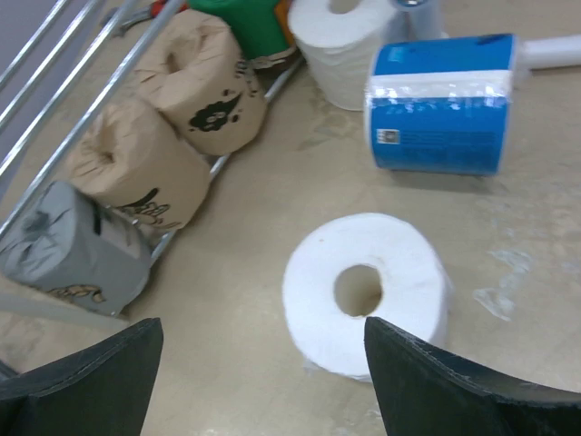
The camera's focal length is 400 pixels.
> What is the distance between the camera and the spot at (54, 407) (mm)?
approximately 67mm
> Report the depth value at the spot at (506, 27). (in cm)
approximately 41.7cm
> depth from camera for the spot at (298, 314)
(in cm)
approximately 27.8cm
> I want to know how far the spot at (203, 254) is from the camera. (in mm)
approximately 452mm
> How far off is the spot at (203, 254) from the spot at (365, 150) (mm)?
approximately 215mm
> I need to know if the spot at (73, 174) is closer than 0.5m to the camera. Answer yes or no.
yes
